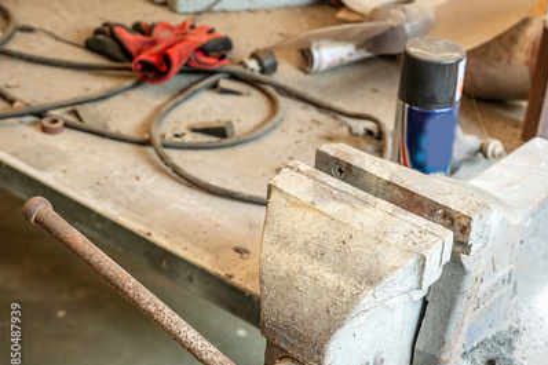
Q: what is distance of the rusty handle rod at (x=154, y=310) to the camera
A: Somewhere near 91.4 cm.
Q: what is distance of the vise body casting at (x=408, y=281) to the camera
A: Somewhere near 89.5 cm.
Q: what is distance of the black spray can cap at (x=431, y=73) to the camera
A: Somewhere near 117.2 cm.
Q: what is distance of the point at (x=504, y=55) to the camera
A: Somewhere near 145.3 cm.
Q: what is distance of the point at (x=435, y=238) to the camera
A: Somewhere near 89.9 cm.
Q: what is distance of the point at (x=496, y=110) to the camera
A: Somewhere near 149.8 cm.
